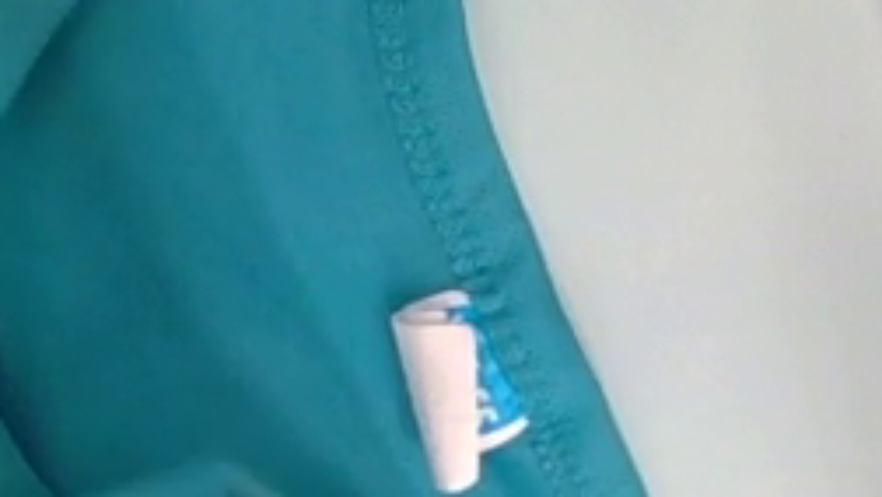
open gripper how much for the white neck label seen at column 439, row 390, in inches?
The width across the white neck label seen at column 439, row 390 works out to 0.6 in.
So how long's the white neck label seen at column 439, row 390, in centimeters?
Tip to tip, the white neck label seen at column 439, row 390 measures about 2.6 cm.
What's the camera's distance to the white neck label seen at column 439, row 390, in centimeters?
In camera coordinates, the white neck label seen at column 439, row 390 has a depth of 20.5 cm.
